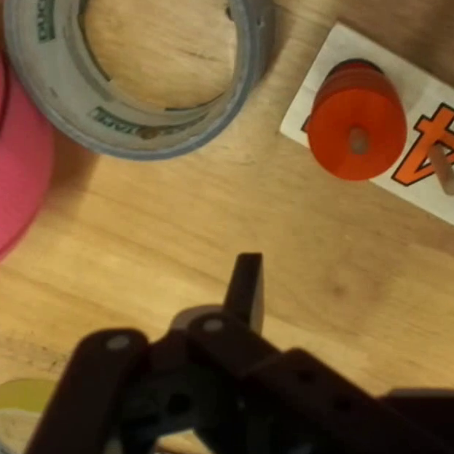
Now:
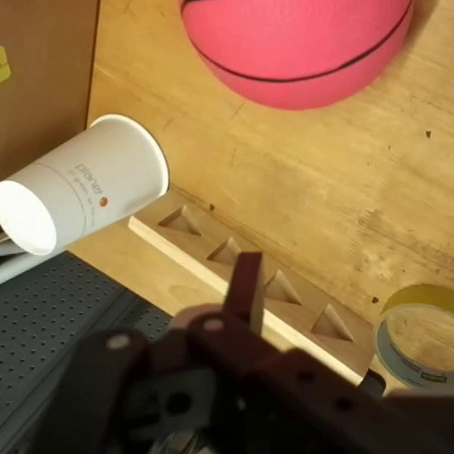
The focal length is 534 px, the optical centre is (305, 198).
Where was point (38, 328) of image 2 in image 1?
out of view
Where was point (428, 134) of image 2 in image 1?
out of view
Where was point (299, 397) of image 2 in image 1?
on the gripper
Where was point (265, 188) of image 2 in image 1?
out of view
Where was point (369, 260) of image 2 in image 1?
out of view
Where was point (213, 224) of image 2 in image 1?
out of view
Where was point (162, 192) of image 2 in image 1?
out of view
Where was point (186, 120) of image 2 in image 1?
out of view
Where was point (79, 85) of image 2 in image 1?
out of view
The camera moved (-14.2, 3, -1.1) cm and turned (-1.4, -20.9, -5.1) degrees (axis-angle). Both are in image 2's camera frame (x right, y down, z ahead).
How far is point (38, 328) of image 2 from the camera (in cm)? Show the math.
In image 1: out of view, so can't triangulate
Estimated depth ≈ 108.7 cm
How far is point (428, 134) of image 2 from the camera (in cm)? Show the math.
In image 1: out of view, so can't triangulate
Estimated depth ≈ 33.8 cm
